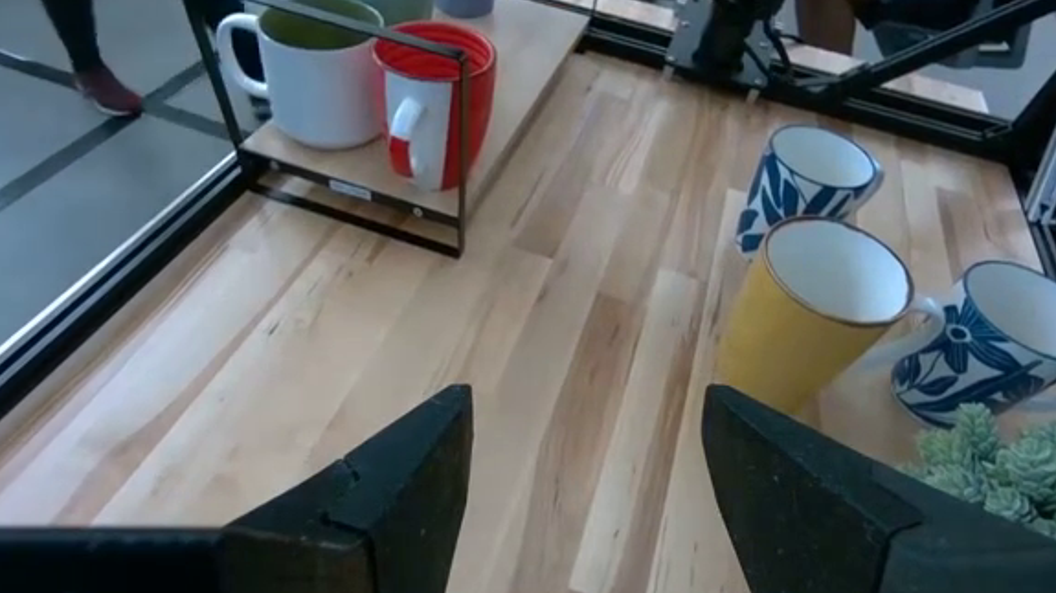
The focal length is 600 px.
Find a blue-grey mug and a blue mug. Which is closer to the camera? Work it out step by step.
Blue-grey mug: at (818, 177), depth ≈ 47.4 cm
Blue mug: at (1009, 298), depth ≈ 40.6 cm
Compare the depths: 40.6 < 47.4
Closer to the camera: blue mug
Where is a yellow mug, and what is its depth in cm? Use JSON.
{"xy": [777, 342], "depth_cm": 38.0}
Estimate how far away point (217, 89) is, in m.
0.449
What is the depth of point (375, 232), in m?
0.507
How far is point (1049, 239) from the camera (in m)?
0.613
